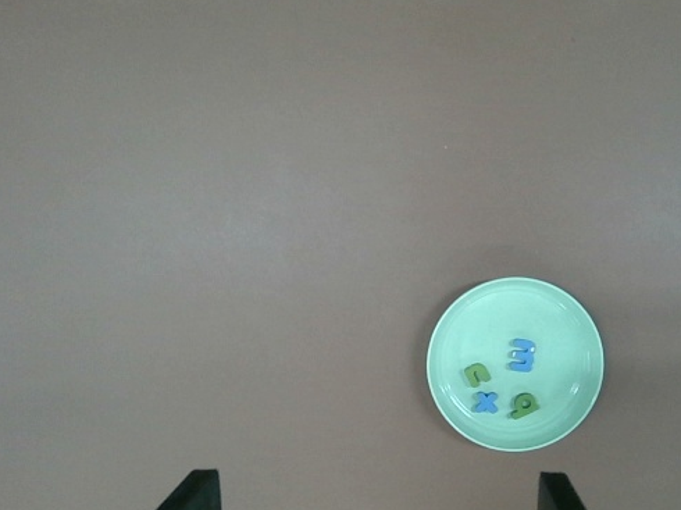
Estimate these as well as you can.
1. Looking at the picture, what's the actual width of the green plate located at (x=517, y=331)?
0.199m
2. Estimate depth: the green plate located at (x=517, y=331).
0.628m
